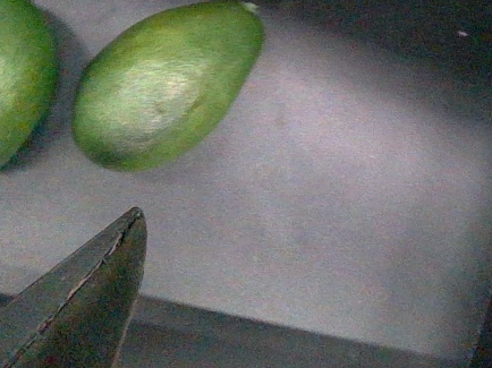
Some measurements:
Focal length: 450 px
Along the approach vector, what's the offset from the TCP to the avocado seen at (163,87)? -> 7.4 centimetres
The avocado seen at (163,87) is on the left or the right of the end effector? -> left
